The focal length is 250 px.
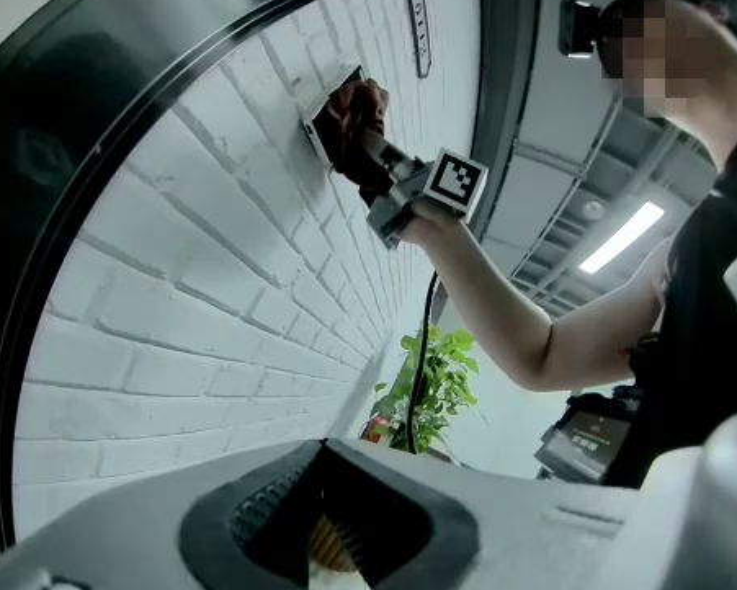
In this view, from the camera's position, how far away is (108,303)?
14.0 centimetres

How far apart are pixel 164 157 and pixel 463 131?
1.83 meters

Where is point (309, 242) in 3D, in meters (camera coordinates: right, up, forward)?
(-0.096, 0.089, 0.401)

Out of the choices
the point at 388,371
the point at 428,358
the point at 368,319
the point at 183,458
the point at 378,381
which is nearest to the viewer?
the point at 183,458

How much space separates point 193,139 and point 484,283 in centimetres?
35.4

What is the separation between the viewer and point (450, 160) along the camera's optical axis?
0.30 metres

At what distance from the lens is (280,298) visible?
0.38 metres

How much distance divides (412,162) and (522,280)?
4224mm

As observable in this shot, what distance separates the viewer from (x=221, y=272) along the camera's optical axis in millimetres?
253

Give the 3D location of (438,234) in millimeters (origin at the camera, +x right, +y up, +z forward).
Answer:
(95, 82, 333)

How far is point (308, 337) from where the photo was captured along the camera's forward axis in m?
0.52

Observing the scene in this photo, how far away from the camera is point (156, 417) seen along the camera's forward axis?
8.11 inches

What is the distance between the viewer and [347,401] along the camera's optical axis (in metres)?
1.17

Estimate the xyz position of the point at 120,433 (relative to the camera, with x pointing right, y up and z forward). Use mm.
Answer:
(-270, -149, 160)

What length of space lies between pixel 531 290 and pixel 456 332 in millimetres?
3201

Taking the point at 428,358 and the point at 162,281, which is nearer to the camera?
the point at 162,281

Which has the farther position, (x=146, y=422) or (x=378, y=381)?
(x=378, y=381)

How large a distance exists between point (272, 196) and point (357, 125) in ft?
0.54

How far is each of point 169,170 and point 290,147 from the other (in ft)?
0.53

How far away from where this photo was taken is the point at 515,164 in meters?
1.95

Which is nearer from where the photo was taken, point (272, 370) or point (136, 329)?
point (136, 329)

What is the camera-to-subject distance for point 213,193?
8.28 inches

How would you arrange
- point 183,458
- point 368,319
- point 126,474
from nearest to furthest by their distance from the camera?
1. point 126,474
2. point 183,458
3. point 368,319
